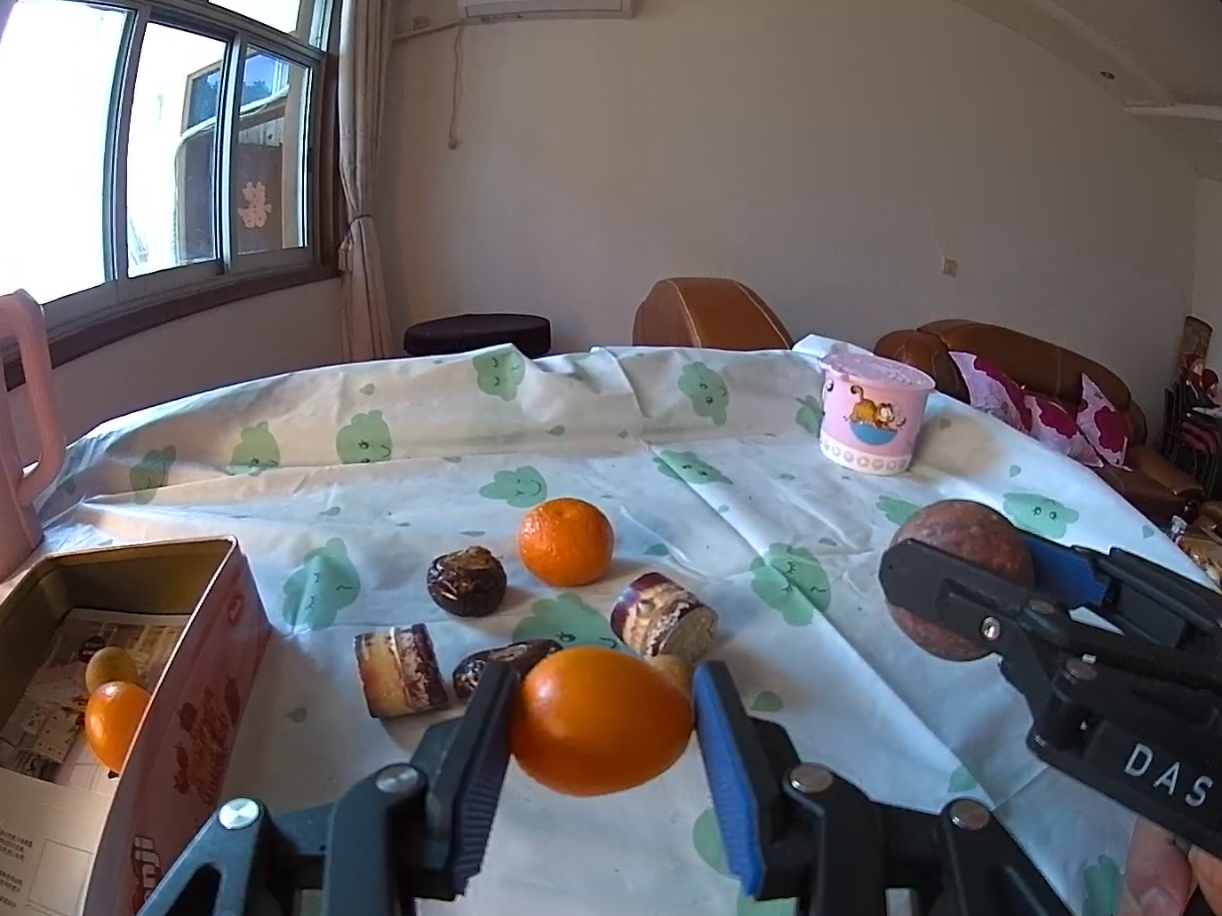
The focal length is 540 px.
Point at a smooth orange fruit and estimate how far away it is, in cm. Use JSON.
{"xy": [598, 720], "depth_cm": 9.9}
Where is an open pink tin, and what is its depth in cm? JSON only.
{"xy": [175, 730], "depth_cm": 12.4}
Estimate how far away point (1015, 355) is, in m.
2.045
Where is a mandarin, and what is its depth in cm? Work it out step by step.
Pixel: (564, 540)
Endpoints: (515, 542), (614, 542)
Span in pixels = 614 - 515 = 99 px
Physical span ≈ 4.7 cm
Distance from the camera = focal length · physical span / span in pixels = 540 · 4.7 / 99 = 25.6 cm
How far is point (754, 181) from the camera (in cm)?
202.2
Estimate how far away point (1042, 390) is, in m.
2.047
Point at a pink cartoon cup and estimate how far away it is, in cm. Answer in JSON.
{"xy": [873, 420], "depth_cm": 38.9}
